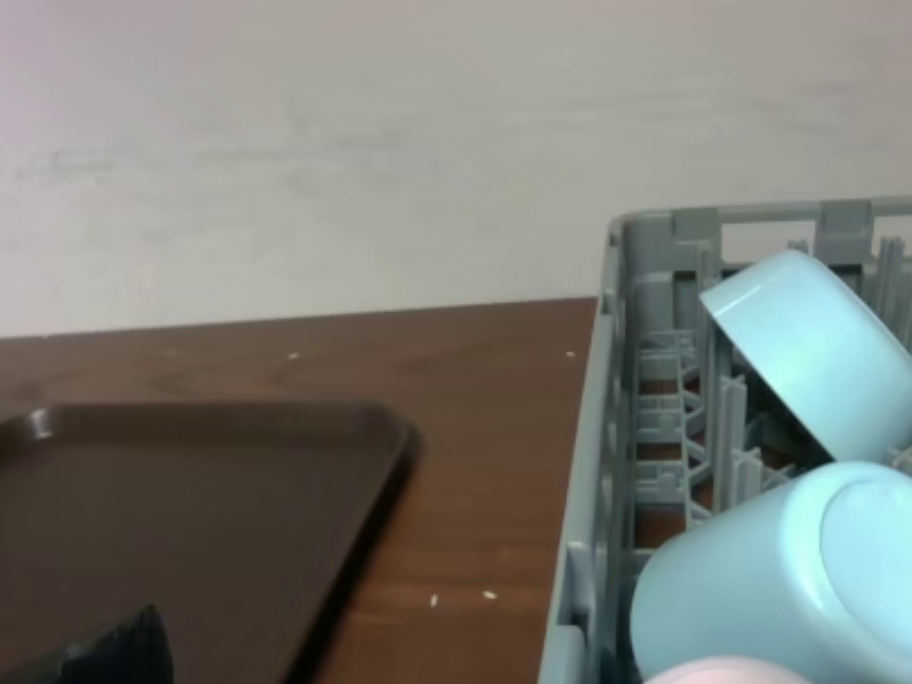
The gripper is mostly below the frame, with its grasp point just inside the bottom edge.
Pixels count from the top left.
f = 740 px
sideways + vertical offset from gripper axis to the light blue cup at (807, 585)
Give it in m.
right 0.06 m; down 0.04 m

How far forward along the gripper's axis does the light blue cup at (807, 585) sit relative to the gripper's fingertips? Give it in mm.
65 mm

